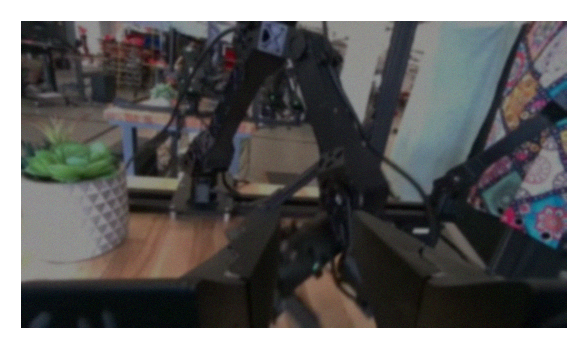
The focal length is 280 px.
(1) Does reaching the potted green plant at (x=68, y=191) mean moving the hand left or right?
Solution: I'm going with left.
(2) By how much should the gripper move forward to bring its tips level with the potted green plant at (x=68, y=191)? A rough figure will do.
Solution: The potted green plant at (x=68, y=191) is 0.24 m ahead.
